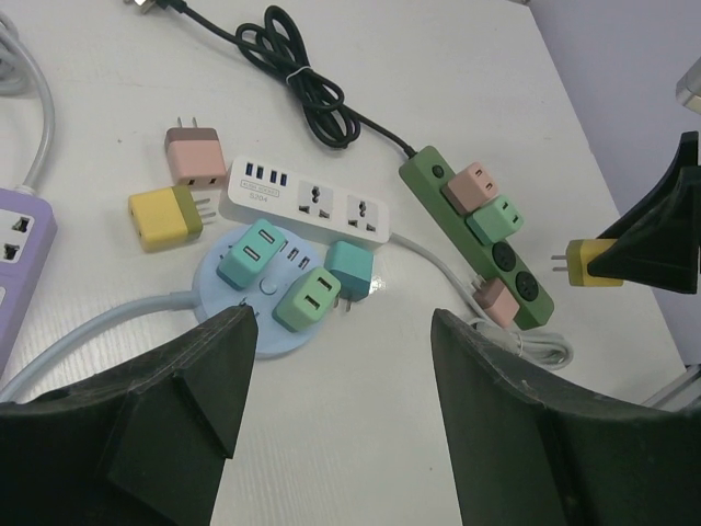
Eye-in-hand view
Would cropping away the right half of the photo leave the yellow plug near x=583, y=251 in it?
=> no
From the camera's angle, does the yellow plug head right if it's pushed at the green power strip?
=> no
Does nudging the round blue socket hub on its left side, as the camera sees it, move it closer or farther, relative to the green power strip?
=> closer
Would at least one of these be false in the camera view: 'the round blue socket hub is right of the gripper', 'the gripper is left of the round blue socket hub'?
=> yes
